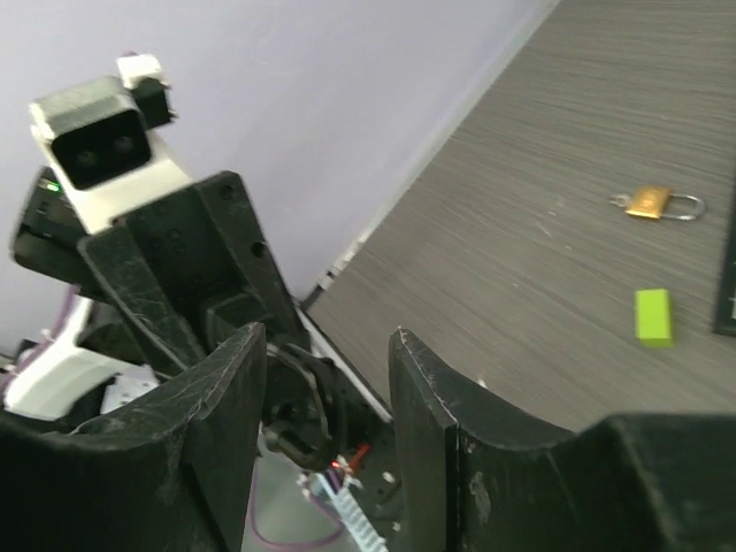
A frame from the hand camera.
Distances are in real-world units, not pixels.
distance between pixel (519,66) and pixel (146,373) = 27 inches
Euclidean pixel (603,298)–pixel (288,110) = 19 inches
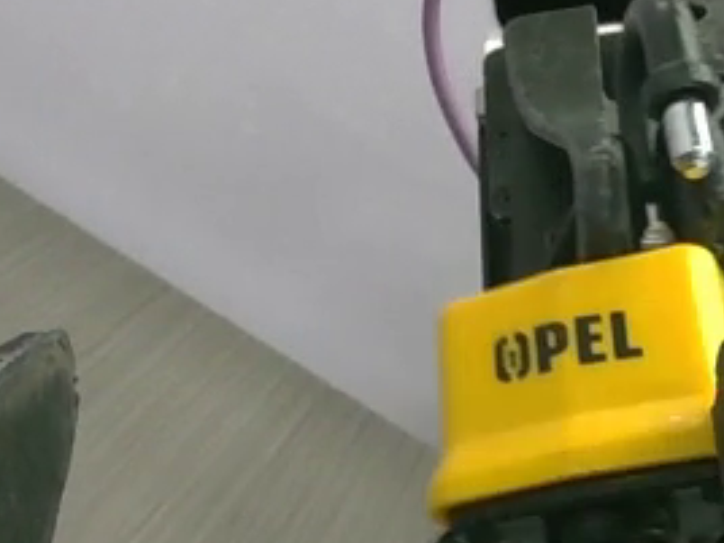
distance between pixel (120,185) and pixel (549,293) = 32 inches
Euclidean pixel (295,371)–pixel (379,355) = 3 inches
